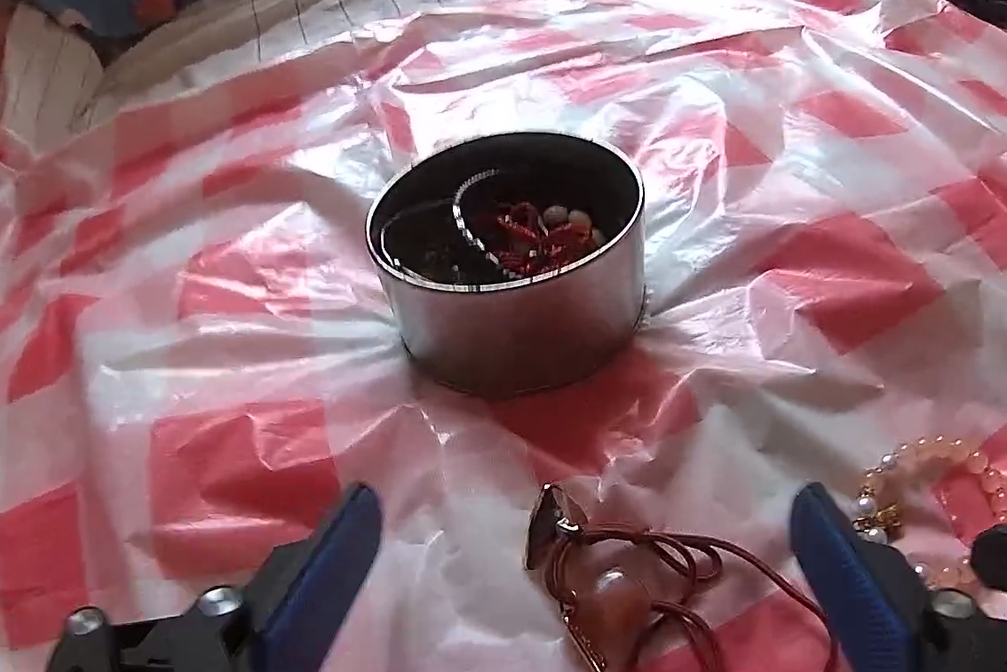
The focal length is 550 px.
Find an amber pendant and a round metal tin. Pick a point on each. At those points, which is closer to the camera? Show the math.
Amber pendant: pixel (612, 597), depth ≈ 12.2 cm
Round metal tin: pixel (511, 286), depth ≈ 15.1 cm
Compare the depths: 12.2 < 15.1
Closer: amber pendant
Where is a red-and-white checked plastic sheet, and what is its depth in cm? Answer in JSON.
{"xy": [852, 188], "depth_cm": 22.0}
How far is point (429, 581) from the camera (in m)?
0.12
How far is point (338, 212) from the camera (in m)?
0.23
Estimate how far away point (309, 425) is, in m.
0.14
